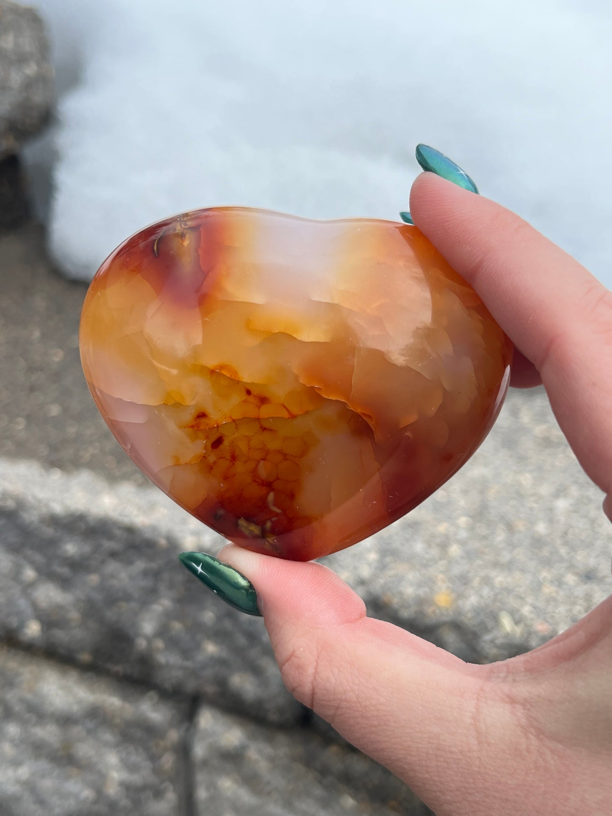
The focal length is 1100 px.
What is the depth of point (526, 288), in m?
0.180
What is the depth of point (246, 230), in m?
0.181
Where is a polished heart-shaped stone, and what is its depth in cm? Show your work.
Pixel: (292, 370)
Endpoints: (83, 331), (498, 410)
Span in the image = sqrt((498 - 83)**2 + (410 - 331)**2) = 422 px
True span ~ 6.9 cm
Distance from the camera = focal length * true span / span in the image = 1100 * 6.9 / 422 = 18.0 cm
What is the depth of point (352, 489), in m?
0.184
